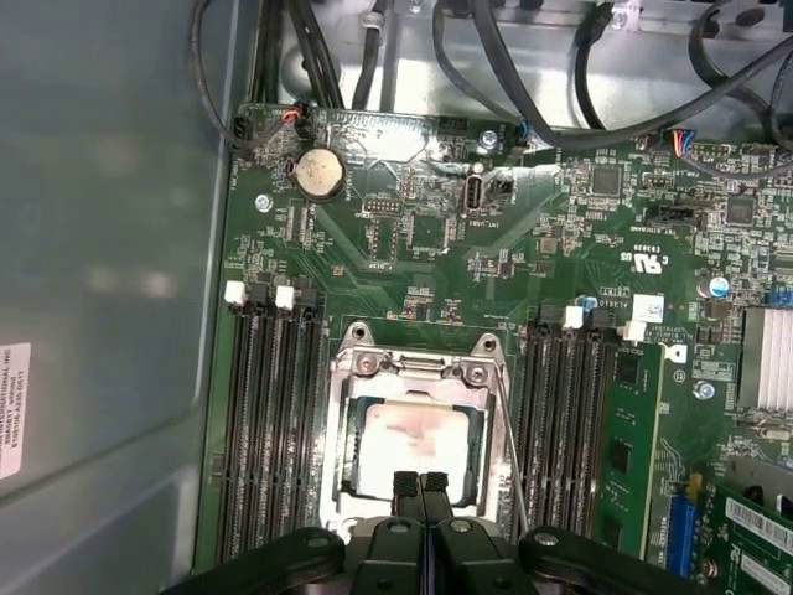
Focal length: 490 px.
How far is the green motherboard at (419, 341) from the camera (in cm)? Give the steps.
Real size ≈ 22.5 cm
Endpoints: (215, 339), (742, 345)
Size in pixels = √((742 - 215)² + (345 - 339)²) = 527 px
Depth = focal length × real size / size in pixels = 490 × 22.5 / 527 = 20.9 cm
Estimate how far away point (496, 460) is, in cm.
20.7
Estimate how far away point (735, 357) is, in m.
0.207
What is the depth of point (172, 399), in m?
0.186
